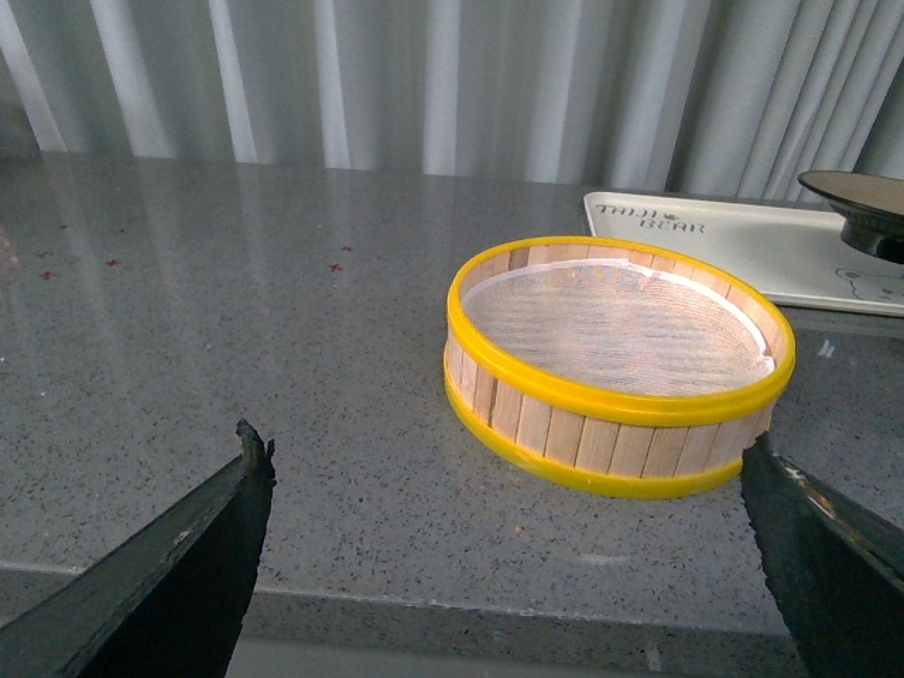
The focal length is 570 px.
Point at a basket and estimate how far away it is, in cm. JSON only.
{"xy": [639, 441], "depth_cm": 28.9}
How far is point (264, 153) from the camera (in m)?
0.814
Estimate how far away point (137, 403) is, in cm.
35.6
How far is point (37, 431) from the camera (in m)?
0.332
